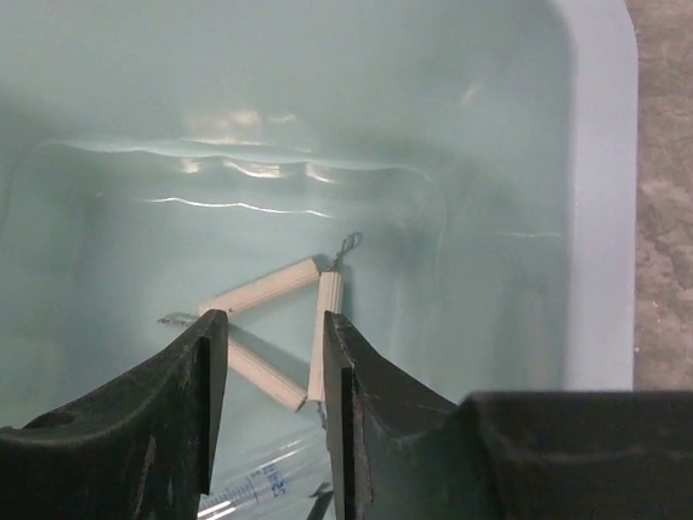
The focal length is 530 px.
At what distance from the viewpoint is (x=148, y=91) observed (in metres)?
0.164

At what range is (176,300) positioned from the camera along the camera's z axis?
0.237 m

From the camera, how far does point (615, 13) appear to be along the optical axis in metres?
0.101

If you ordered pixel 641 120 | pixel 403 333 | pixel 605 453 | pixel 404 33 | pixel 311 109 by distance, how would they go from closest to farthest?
pixel 605 453, pixel 404 33, pixel 311 109, pixel 403 333, pixel 641 120

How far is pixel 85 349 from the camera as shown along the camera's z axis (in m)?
0.235

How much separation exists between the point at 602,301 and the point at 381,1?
7.7cm

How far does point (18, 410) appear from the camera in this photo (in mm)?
222

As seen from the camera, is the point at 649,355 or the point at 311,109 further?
the point at 649,355

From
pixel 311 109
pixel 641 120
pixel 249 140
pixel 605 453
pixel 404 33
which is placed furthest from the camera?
pixel 641 120

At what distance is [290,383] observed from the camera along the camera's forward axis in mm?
227

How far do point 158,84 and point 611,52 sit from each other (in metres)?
0.123

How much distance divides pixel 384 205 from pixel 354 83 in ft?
0.285

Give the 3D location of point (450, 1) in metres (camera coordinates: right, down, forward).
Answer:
(0.022, -0.055, 0.115)

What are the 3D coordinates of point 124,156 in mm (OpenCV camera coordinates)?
(-94, -44, 213)

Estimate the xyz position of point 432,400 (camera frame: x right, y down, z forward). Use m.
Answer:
(0.013, 0.022, 0.085)

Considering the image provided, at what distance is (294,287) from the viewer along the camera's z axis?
0.770 feet

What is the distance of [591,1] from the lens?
102mm

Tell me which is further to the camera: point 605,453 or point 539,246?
point 539,246

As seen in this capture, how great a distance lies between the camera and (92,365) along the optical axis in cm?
23.3

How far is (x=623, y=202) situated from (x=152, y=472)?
8.9 cm

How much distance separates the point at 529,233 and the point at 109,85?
133mm

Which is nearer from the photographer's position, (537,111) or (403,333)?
(537,111)

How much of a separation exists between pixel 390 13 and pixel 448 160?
67 mm
